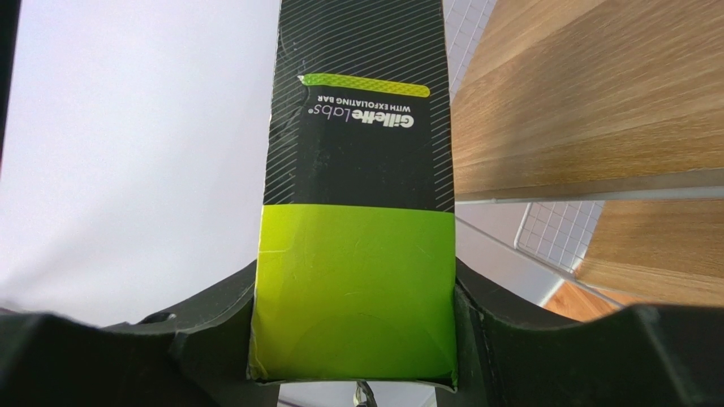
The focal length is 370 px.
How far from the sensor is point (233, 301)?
0.083 m

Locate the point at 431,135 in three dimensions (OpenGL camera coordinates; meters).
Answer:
(0.022, 0.019, -0.107)

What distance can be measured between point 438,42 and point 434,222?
0.059m

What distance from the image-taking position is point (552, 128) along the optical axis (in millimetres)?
157

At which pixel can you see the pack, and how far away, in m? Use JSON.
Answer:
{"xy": [357, 254], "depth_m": 0.097}

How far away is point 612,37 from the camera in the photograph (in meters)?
0.144

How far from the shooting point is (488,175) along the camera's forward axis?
193 millimetres

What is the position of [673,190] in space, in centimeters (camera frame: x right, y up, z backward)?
(8.8, 0.3, -10.0)

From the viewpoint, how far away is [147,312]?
725mm

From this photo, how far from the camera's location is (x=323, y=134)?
10.4 centimetres

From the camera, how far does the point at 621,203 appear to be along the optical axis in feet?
1.027

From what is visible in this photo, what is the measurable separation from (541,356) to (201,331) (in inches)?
2.07

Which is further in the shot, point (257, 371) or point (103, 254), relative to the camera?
point (103, 254)

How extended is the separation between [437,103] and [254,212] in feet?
1.860

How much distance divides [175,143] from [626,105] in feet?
1.949

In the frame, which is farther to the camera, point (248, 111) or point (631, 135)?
point (248, 111)

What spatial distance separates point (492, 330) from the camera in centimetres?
6.4

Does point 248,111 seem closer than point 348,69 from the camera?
No
